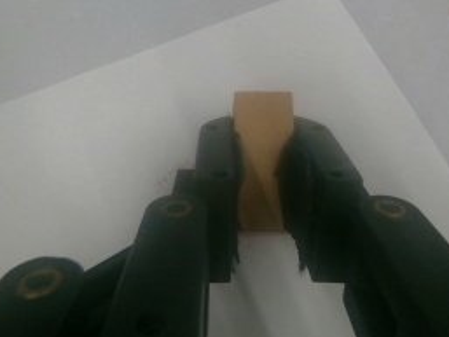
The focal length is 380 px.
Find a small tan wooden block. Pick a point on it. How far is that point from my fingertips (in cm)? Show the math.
Where the fingertips would meet: pixel (259, 168), depth ≈ 11.2 cm
Small tan wooden block: pixel (262, 109), depth ≈ 9.5 cm
Forward = object depth − fingertip depth = 9.5 − 11.2 = -1.7 cm
Right of the fingertips ≈ -0.1 cm
Down from the fingertips ≈ -1.6 cm
Distance = √(forward² + right² + down²) = √((-1.7)² + (-0.1)² + (-1.6)²) = 2.3 cm
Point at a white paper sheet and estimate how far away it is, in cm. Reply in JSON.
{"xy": [46, 170], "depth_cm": 11.1}
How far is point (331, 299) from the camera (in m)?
0.105
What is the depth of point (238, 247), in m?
0.100
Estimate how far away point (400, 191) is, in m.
0.116
